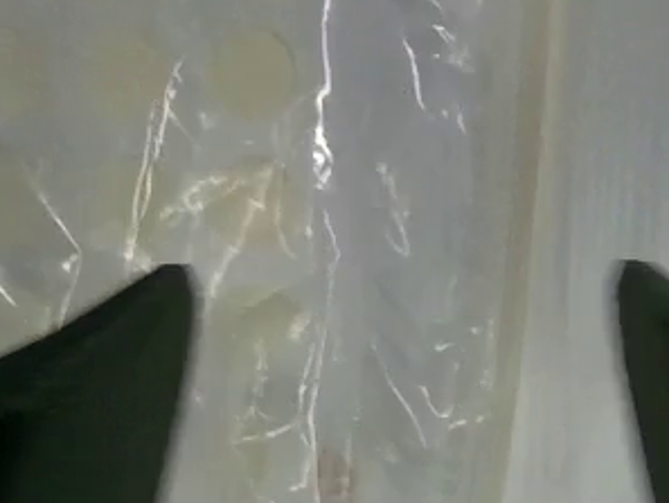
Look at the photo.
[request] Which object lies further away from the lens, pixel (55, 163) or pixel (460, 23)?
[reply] pixel (55, 163)
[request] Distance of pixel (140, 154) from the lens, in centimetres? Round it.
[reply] 29
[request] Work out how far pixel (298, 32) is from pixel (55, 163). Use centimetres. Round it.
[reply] 9
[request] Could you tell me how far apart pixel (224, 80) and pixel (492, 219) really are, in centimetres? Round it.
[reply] 9
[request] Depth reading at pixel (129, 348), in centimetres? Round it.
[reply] 12
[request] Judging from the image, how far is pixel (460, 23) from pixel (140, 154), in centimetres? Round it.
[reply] 11
